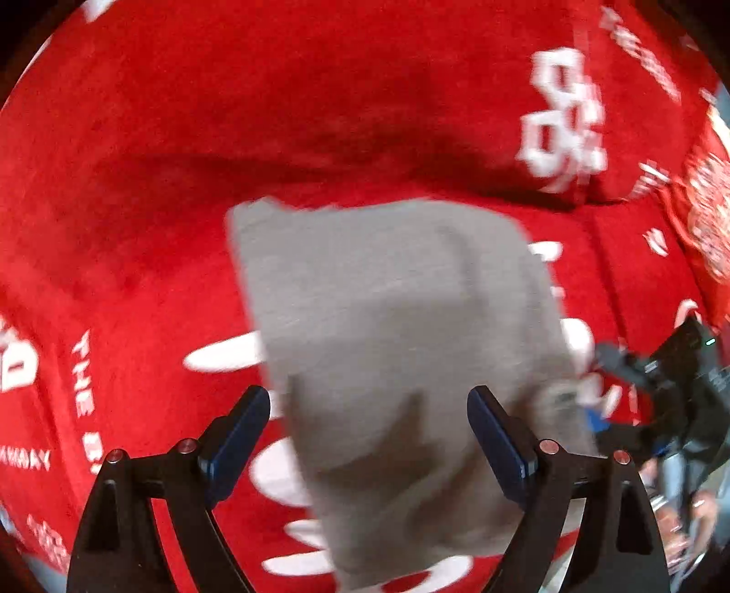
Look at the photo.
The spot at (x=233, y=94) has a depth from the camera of 113mm.
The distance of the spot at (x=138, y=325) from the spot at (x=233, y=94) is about 211mm.
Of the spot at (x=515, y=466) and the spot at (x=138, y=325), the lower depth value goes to the spot at (x=515, y=466).
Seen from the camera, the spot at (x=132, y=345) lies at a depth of 197mm.
